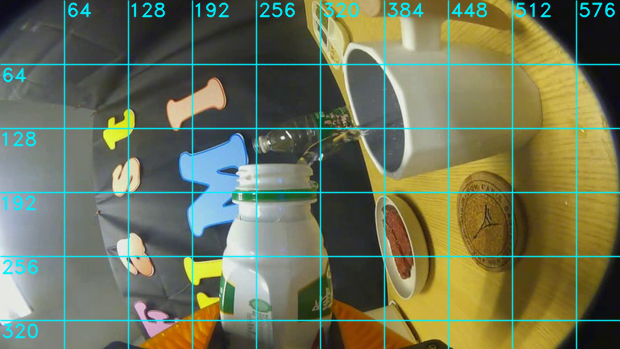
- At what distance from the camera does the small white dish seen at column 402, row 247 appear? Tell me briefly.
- Roughly 32.2 cm from the viewpoint.
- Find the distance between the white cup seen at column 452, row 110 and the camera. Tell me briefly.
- It's about 6.9 cm away.
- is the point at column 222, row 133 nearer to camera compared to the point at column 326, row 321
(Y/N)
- N
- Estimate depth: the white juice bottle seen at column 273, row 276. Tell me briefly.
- Roughly 8.4 cm from the viewpoint.
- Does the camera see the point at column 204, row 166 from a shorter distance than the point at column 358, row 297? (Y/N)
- N
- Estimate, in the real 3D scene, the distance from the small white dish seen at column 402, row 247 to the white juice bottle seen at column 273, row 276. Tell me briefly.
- 29.5 cm
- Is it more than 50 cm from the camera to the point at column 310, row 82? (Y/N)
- Y
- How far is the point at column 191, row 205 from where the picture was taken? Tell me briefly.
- It's roughly 80.0 cm from the lens.
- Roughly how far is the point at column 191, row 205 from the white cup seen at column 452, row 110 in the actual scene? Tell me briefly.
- Best guess: 89.5 cm.
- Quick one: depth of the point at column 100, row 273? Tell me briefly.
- Approximately 85.7 cm.
